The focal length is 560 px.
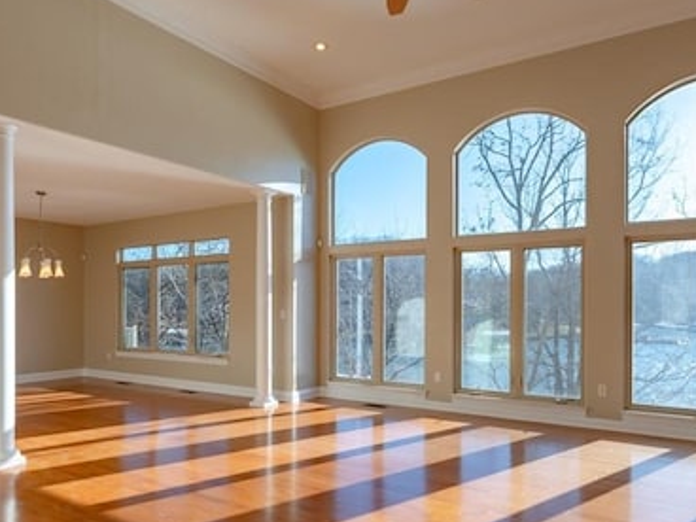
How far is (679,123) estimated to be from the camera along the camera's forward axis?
19.3 ft

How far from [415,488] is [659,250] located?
3782 mm

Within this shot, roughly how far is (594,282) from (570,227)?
2.22 feet

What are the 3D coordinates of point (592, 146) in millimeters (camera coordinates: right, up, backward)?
(2653, 1217, -6261)

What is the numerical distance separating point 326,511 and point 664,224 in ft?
14.9

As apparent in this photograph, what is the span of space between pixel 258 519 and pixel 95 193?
19.0 ft

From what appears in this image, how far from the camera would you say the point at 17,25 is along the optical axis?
4.65 meters

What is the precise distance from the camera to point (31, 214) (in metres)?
9.46

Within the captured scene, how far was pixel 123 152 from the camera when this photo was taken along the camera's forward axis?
550 centimetres

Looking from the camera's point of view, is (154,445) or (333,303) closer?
(154,445)

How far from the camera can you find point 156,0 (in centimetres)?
566

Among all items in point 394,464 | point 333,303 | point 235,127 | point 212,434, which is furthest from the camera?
point 333,303

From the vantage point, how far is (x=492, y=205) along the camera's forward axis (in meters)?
6.94

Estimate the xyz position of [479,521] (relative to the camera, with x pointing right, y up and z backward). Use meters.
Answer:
(0.82, -1.62, -3.40)

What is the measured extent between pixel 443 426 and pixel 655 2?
4771mm

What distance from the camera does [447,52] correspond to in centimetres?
686

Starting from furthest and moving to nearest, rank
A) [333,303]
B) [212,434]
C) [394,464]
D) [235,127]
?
[333,303] → [235,127] → [212,434] → [394,464]

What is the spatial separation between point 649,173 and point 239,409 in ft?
17.8

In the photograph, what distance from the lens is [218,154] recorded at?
653cm

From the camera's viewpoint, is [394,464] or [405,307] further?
[405,307]

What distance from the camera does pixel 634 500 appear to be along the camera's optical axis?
12.4 ft

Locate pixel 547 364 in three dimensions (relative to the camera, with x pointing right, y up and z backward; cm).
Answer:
(229, -120, -642)

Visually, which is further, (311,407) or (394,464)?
(311,407)
